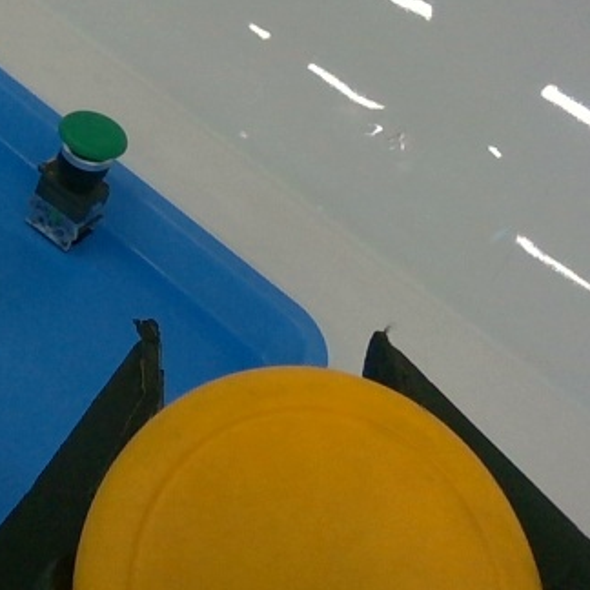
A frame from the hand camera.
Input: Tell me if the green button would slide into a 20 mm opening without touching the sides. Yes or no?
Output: no
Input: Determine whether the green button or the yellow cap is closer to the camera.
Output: That would be the yellow cap.
